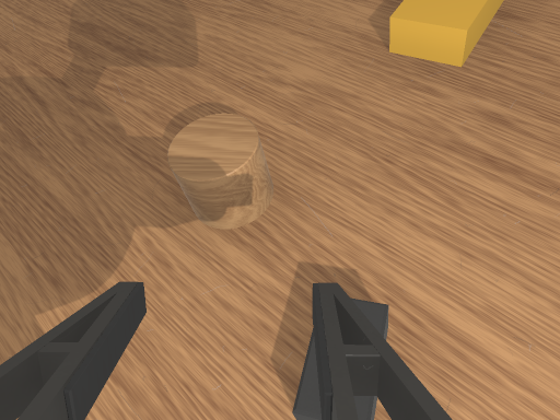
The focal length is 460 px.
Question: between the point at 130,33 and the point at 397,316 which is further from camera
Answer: point at 130,33

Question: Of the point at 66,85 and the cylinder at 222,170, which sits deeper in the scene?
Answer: point at 66,85

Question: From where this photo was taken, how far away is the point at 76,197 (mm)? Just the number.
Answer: 300

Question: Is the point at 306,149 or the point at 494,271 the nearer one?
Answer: point at 494,271

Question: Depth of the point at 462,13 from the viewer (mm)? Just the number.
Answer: 301

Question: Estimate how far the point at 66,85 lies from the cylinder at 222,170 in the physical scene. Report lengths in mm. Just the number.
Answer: 230

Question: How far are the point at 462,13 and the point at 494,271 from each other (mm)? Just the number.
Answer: 179

